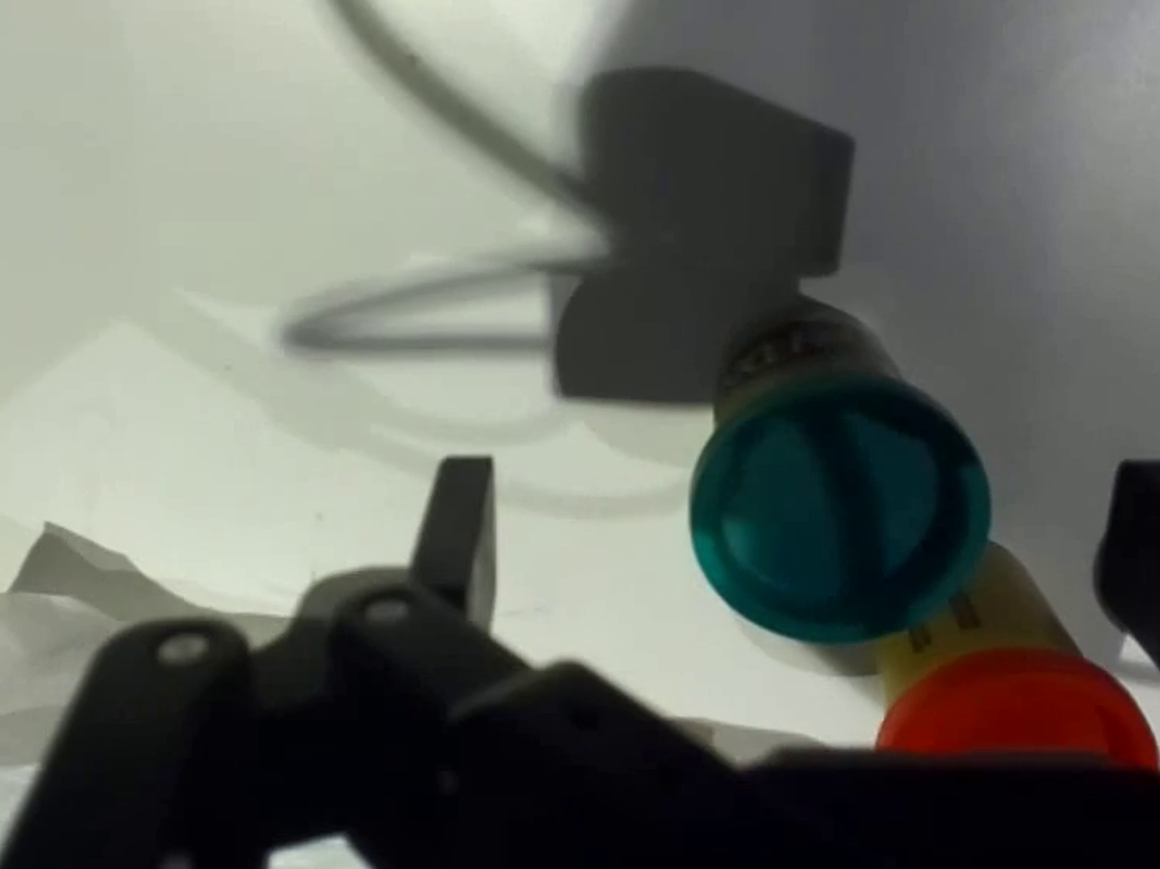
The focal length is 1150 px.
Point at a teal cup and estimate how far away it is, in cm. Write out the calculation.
Position in the image: (837, 506)
Edge pixels: (717, 591), (922, 395)
Size in the image = √((922 - 717)² + (591 - 395)²) = 284 px
Actual size ≈ 5.1 cm
Depth = focal length × actual size / size in the image = 1150 × 5.1 / 284 = 20.7 cm
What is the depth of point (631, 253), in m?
0.238
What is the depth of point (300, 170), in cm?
23.4
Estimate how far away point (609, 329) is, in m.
0.246
